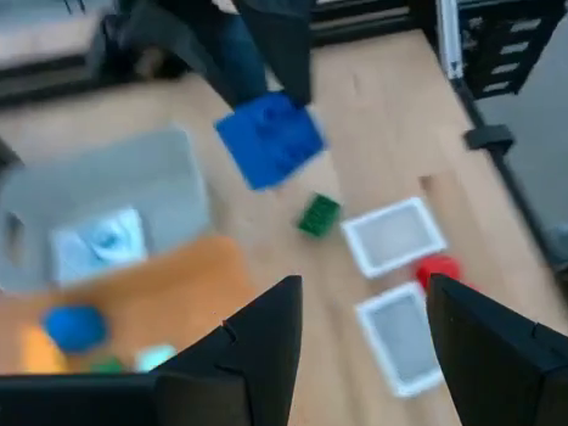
Which direction should the small blue plastic brick at (270, 135) be pushed, toward the camera or away from the camera, so it ends up the same distance from the lens as the green brick at (319, 218)?
Away from the camera
If a depth cutoff kept only the closer of the small blue plastic brick at (270, 135) and the green brick at (319, 218), would the small blue plastic brick at (270, 135) be cut out?
No
